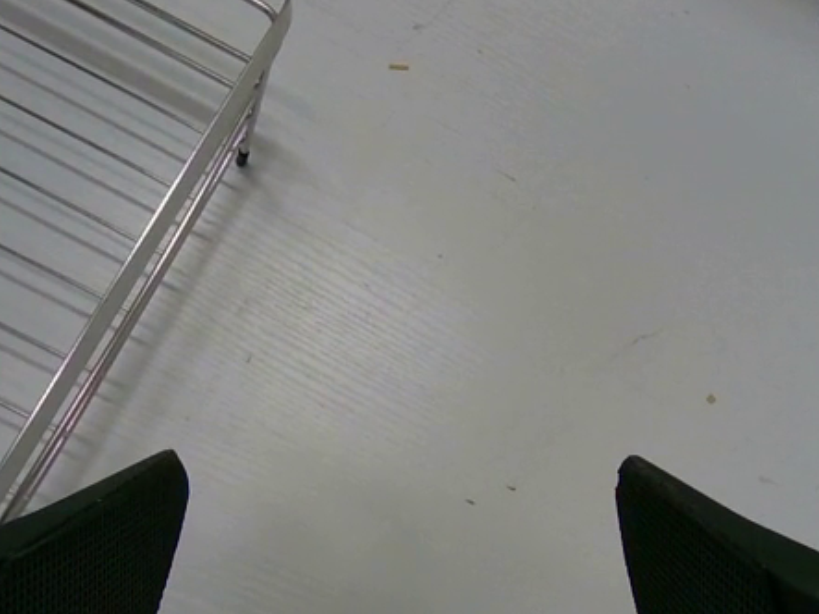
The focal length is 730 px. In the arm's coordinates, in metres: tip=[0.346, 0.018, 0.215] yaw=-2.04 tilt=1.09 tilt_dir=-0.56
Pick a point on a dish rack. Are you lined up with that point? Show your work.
Dish rack: at (47, 108)
Spot straight below the gripper: (343, 508)
Gap right in the image ≈ -0.150 m
Gap up in the image ≈ 0.190 m
Image right, in the arm's axes = (cos(yaw), sin(yaw)) = (cos(-2.04), sin(-2.04)) = (-0.452, -0.892)
Image up, in the arm's axes = (-sin(yaw), cos(yaw)) = (0.892, -0.452)
Move = gap right × image right + gap up × image up = -0.150 × (-0.452, -0.892) + 0.190 × (0.892, -0.452) = (0.237, 0.048) m
Goal = tip + move = (0.346, 0.018) + (0.237, 0.048) = (0.583, 0.066) m
Distance to move = √(0.237² + 0.048²) = 0.242 m
Lined up (within 0.02 m)? 0.242 ≥ 0.02, so no
